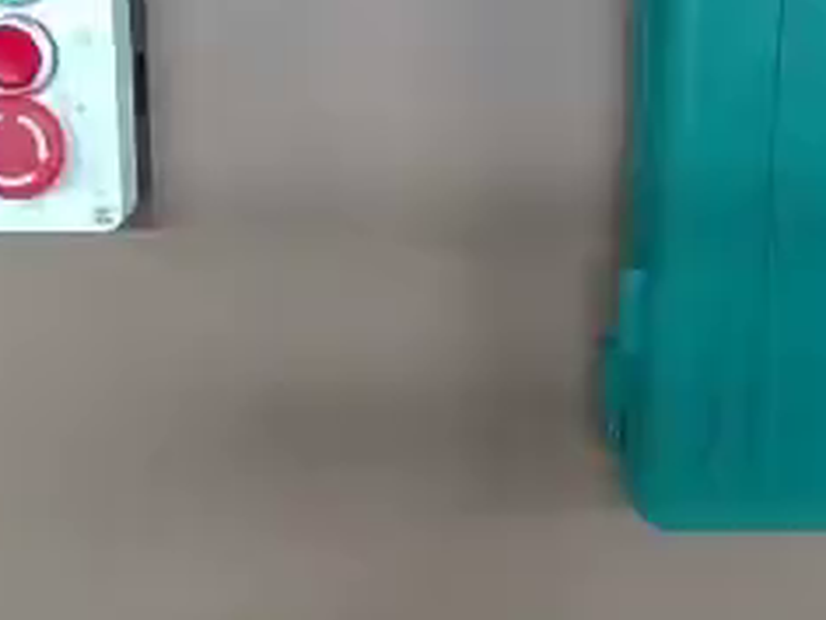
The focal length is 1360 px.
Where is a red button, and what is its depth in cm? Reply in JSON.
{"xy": [12, 138], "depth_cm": 49.4}
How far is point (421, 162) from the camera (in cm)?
58.0
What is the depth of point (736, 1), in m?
0.492
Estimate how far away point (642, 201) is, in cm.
53.1
